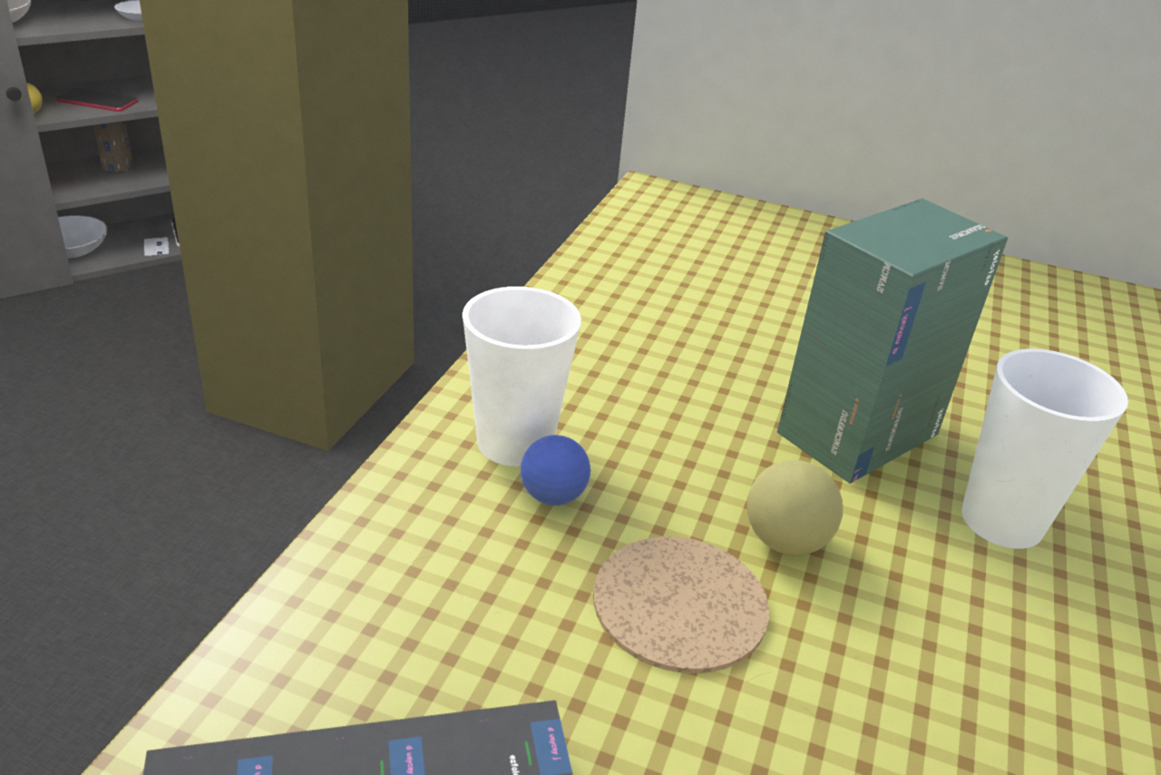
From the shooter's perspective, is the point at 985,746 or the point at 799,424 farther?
the point at 799,424

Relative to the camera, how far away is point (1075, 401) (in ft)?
2.007

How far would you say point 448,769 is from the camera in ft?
1.428

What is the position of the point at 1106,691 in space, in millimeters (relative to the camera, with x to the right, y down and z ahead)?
(278, 161, 537)

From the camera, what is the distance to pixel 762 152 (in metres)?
0.995

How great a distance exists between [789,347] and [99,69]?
6.914 feet

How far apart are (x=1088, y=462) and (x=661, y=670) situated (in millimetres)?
277

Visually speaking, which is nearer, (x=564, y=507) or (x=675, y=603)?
(x=675, y=603)

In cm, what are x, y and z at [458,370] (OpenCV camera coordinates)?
(-8.8, -1.2, 73.2)

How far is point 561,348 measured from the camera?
0.598m

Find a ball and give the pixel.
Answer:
(795, 507)

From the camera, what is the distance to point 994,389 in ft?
1.936

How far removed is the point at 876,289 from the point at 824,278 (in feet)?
0.127

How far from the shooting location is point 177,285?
7.667 feet

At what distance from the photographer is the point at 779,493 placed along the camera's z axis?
57.3 centimetres

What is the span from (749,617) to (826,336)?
189 mm

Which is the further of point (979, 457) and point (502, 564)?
point (979, 457)

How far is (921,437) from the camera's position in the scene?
69.8 centimetres
